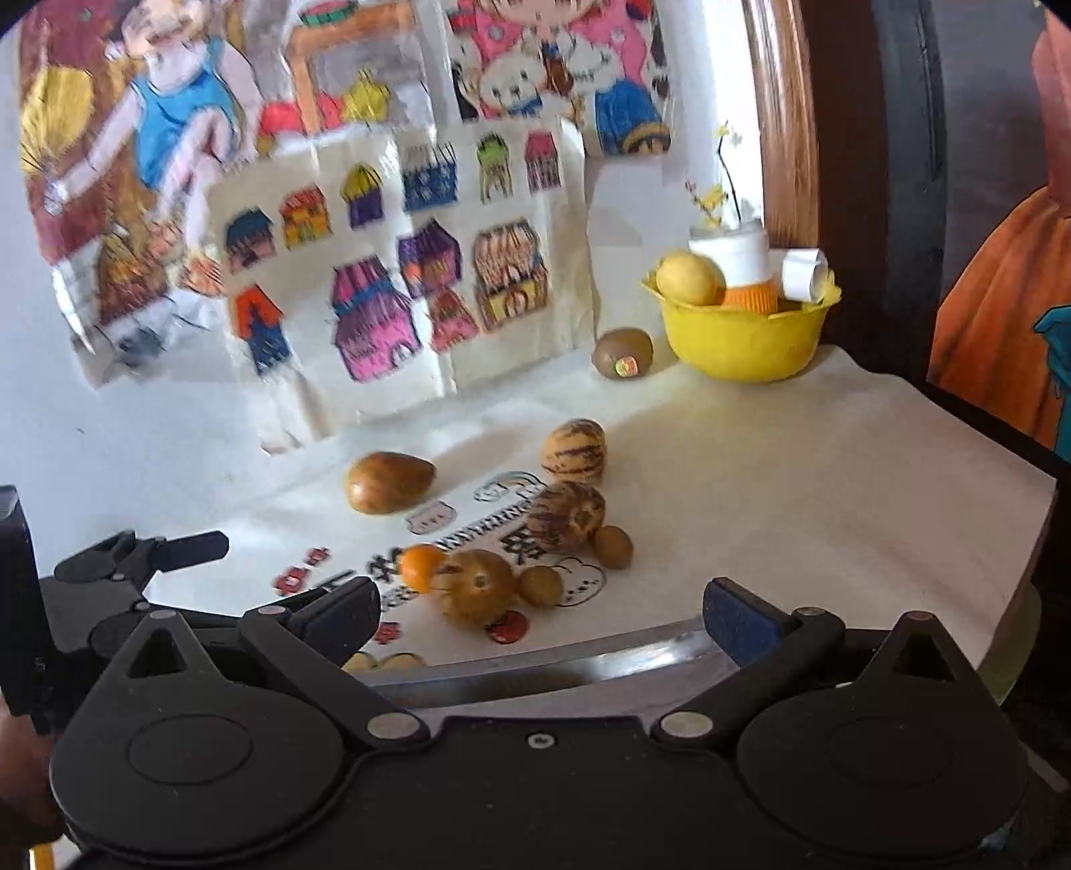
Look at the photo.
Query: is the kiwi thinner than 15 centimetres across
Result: Yes
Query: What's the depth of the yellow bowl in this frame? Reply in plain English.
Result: I'd say 42.7 centimetres.
